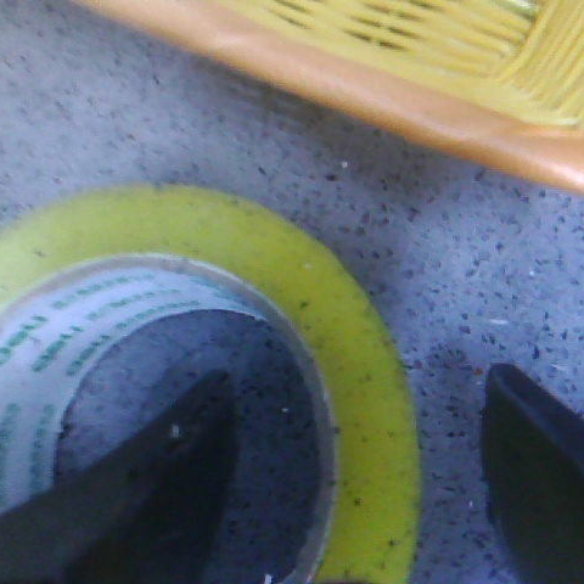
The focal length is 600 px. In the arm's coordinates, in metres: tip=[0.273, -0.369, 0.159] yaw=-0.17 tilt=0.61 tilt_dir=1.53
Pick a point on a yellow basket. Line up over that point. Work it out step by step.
Yellow basket: at (504, 84)
Spot straight below the gripper: (352, 438)
Gap right in the picture ~ 0.034 m
Gap up in the picture ~ 0.084 m
Picture right, in the arm's axes = (cos(yaw), sin(yaw)) = (cos(-0.17), sin(-0.17)) = (0.986, -0.169)
Picture up, in the arm's axes = (-sin(yaw), cos(yaw)) = (0.169, 0.986)
Move = gap right * picture right + gap up * picture up = 0.034 * (0.986, -0.169) + 0.084 * (0.169, 0.986) = (0.048, 0.077) m
New position = tip + move = (0.273, -0.369) + (0.048, 0.077) = (0.321, -0.292) m
Length of the move = sqrt(0.048**2 + 0.077**2) = 0.091 m
Lined up before the move (within 0.02 m)? 0.091 >= 0.02, so no
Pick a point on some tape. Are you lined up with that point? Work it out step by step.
Tape: at (101, 264)
Spot straight below the gripper: (352, 438)
Gap right in the picture ~ -0.048 m
Gap up in the picture ~ 0.030 m
Picture right, in the arm's axes = (cos(yaw), sin(yaw)) = (cos(-0.17), sin(-0.17)) = (0.986, -0.169)
Picture up, in the arm's axes = (-sin(yaw), cos(yaw)) = (0.169, 0.986)
Move = gap right * picture right + gap up * picture up = -0.048 * (0.986, -0.169) + 0.030 * (0.169, 0.986) = (-0.042, 0.038) m
New position = tip + move = (0.273, -0.369) + (-0.042, 0.038) = (0.231, -0.331) m
Length of the move = sqrt((-0.042)**2 + 0.038**2) = 0.057 m
Lined up (within 0.02 m)? 0.057 >= 0.02, so no
